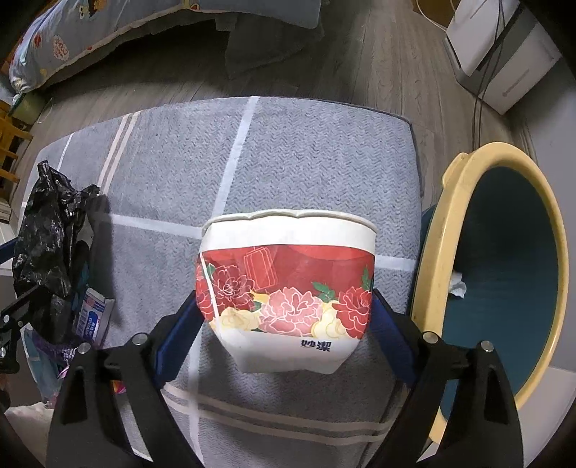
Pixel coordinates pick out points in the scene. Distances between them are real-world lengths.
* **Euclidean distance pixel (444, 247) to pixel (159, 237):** 17.2 centimeters.
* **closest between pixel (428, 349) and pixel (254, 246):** Pixel (428, 349).
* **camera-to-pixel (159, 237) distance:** 13.5 centimeters.
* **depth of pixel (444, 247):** 9.0 centimeters.
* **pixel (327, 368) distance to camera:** 9.3 centimeters.
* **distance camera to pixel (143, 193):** 14.0 centimeters.
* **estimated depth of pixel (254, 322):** 9.3 centimeters.
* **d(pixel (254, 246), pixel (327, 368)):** 7.1 centimeters.
